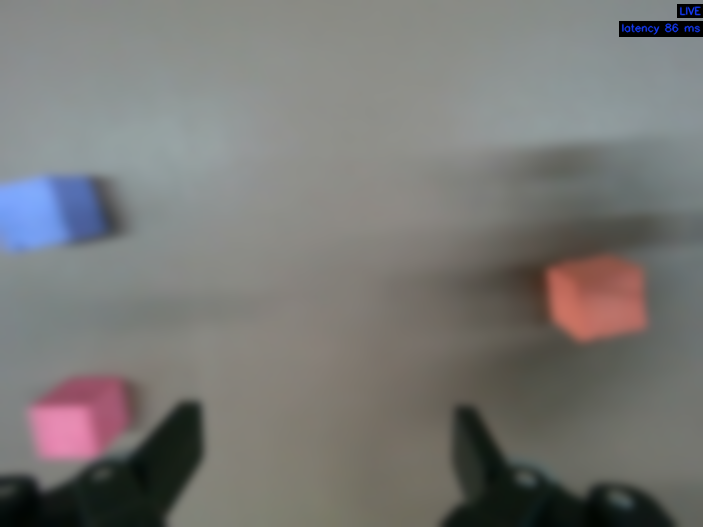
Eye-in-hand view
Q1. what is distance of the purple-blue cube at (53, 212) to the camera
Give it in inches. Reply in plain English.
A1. The purple-blue cube at (53, 212) is at a depth of 14.7 inches.

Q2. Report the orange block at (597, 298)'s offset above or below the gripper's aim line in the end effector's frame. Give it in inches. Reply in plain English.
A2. In the eye-in-hand camera, the up/down gap between the gripper's aim and the orange block at (597, 298) is 0.6 inches up.

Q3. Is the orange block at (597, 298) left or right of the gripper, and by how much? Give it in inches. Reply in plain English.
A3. The sideways correction needed to align the end effector with the orange block at (597, 298) is 9.0 inches right.

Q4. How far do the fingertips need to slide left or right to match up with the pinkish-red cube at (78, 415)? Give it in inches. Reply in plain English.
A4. The TCP must translate sideways to align with the pinkish-red cube at (78, 415), by 10.4 inches left.

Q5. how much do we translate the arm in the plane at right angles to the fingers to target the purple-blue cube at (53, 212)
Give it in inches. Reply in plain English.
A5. To line the gripper up with the purple-blue cube at (53, 212), it should move 10.1 inches left and 3.7 inches up.

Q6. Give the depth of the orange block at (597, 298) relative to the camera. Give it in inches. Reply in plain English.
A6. In this image, the depth of the orange block at (597, 298) is roughly 15.1 inches.

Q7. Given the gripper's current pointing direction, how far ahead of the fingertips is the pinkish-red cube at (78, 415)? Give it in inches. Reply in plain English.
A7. In the gripper's forward direction, the gap from the tips to the pinkish-red cube at (78, 415) measures 9.7 inches.

